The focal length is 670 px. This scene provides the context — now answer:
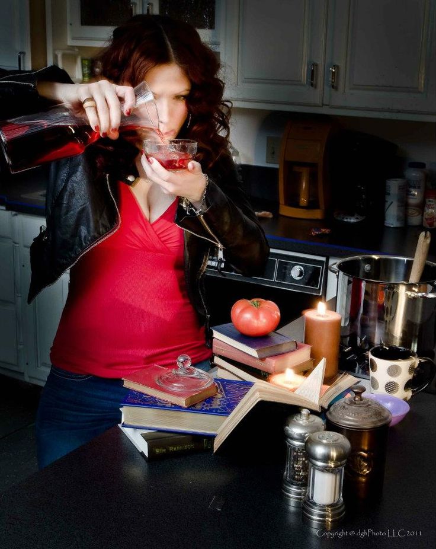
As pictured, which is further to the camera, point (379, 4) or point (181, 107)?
point (379, 4)

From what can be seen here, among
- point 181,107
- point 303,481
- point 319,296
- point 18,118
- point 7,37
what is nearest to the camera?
point 303,481

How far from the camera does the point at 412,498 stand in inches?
38.9

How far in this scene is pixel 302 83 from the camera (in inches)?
112

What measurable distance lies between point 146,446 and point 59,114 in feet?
1.97

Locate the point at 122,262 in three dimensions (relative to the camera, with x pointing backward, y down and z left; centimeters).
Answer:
(-161, -3, 23)

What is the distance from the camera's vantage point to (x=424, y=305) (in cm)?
139

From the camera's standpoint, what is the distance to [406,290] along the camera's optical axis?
4.53 feet

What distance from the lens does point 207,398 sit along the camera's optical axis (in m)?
1.12

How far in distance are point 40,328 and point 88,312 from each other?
170cm

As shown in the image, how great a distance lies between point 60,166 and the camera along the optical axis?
1613mm

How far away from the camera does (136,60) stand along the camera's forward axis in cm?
156

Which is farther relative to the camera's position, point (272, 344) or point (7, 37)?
point (7, 37)

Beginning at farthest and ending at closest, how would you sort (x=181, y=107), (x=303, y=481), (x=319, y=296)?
(x=319, y=296) → (x=181, y=107) → (x=303, y=481)

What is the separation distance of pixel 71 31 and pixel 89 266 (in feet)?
6.98

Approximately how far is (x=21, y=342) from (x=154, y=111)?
2246 millimetres

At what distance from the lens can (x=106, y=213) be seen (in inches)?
61.6

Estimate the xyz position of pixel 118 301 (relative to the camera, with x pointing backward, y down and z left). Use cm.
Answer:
(-160, 6, 24)

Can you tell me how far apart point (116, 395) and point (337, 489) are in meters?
0.73

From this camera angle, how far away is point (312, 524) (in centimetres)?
92

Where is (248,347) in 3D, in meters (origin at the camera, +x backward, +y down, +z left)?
(-1.23, 0.13, -0.06)

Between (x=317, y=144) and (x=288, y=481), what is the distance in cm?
212

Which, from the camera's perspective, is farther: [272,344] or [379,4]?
[379,4]
